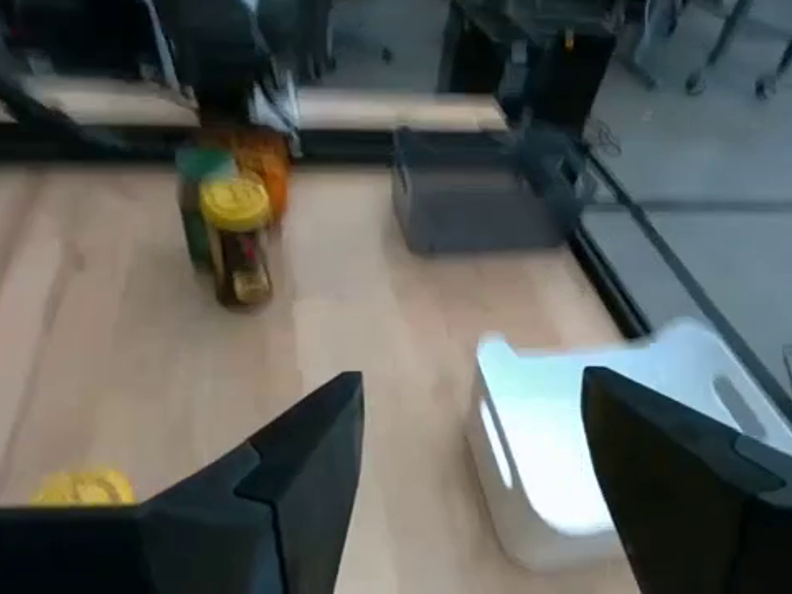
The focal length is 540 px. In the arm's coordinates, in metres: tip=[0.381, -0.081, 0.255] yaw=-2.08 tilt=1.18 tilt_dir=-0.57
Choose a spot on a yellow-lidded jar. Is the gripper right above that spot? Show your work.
Yellow-lidded jar: pixel (235, 198)
Going straight down, the gripper lands: below the image
Offset right in the image ≈ -0.126 m
Offset up in the image ≈ 0.273 m
Image right, in the arm's axes = (cos(yaw), sin(yaw)) = (cos(-2.08), sin(-2.08)) = (-0.487, -0.873)
Image up, in the arm's axes = (-sin(yaw), cos(yaw)) = (0.873, -0.487)
Move = offset right × image right + offset up × image up = -0.126 × (-0.487, -0.873) + 0.273 × (0.873, -0.487) = (0.300, -0.023) m
Target = tip + move = (0.381, -0.081) + (0.300, -0.023) = (0.681, -0.104) m
Distance to move = √(0.300² + (-0.023)²) = 0.301 m
Lined up (within 0.02 m)? 0.301 ≥ 0.02, so no
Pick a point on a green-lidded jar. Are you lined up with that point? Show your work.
Green-lidded jar: pixel (205, 164)
Going straight down, the gripper lands: below the image
Offset right in the image ≈ -0.158 m
Offset up in the image ≈ 0.312 m
Image right, in the arm's axes = (cos(yaw), sin(yaw)) = (cos(-2.08), sin(-2.08)) = (-0.487, -0.873)
Image up, in the arm's axes = (-sin(yaw), cos(yaw)) = (0.873, -0.487)
Move = offset right × image right + offset up × image up = -0.158 × (-0.487, -0.873) + 0.312 × (0.873, -0.487) = (0.349, -0.014) m
Target = tip + move = (0.381, -0.081) + (0.349, -0.014) = (0.730, -0.095) m
Distance to move = √(0.349² + (-0.014)²) = 0.349 m
Lined up (within 0.02 m)? 0.349 ≥ 0.02, so no
